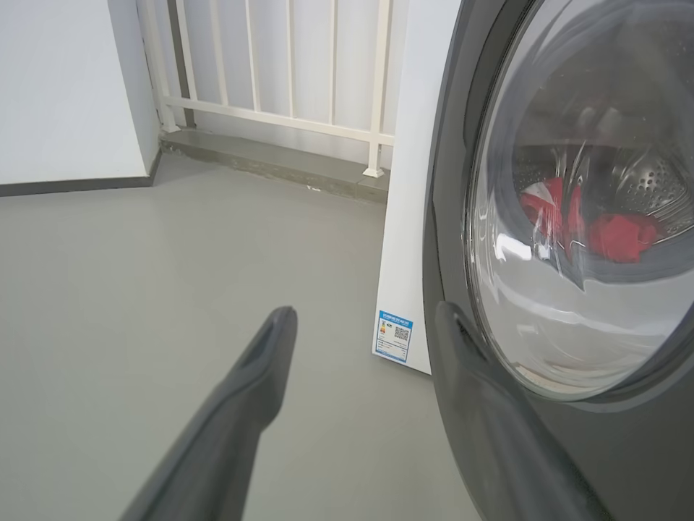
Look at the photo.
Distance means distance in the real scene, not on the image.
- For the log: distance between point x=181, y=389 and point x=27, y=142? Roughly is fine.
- ~113 cm
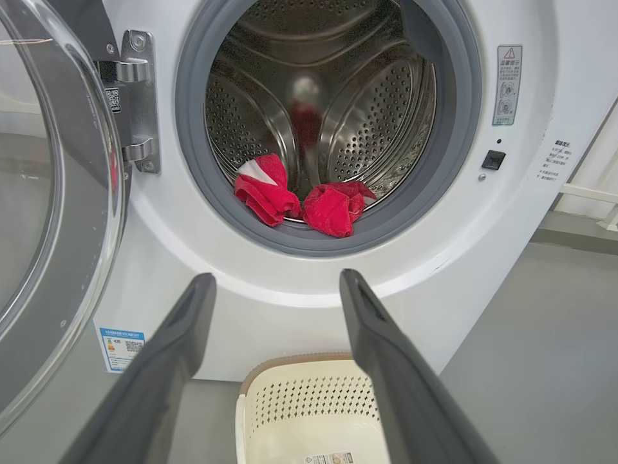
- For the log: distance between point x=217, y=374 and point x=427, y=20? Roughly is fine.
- ~54 cm
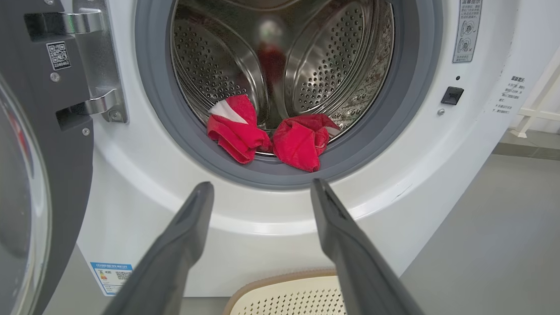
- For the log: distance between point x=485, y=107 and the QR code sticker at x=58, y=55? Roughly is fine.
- ~42 cm
